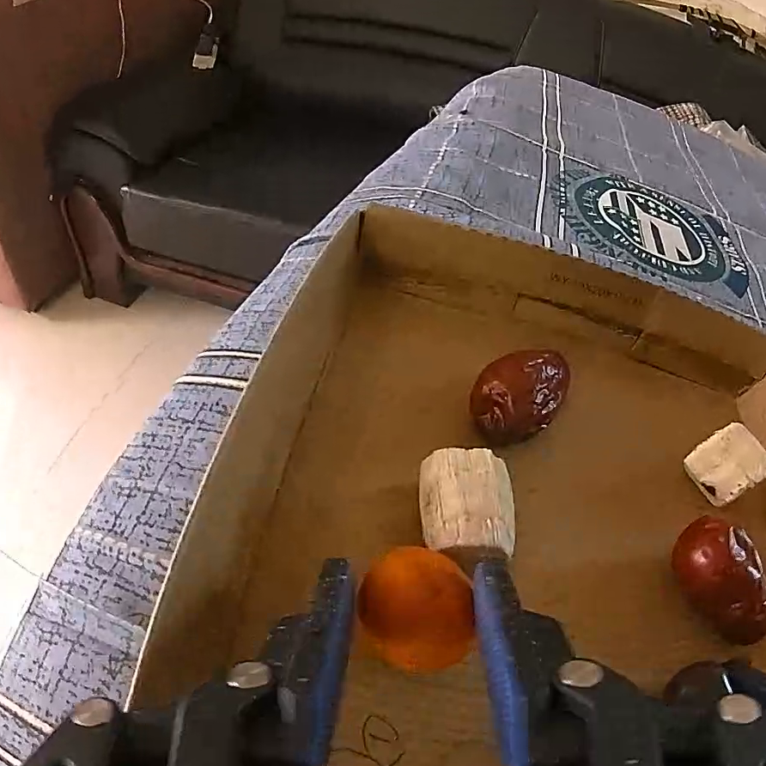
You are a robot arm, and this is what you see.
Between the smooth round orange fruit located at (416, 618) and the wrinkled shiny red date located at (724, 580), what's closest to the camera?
the smooth round orange fruit
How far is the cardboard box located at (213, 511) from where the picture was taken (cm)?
approx. 11.9 centimeters
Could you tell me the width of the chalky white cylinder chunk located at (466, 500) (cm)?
approx. 2.6 centimeters
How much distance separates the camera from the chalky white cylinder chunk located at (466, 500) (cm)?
approx. 13.9 centimeters
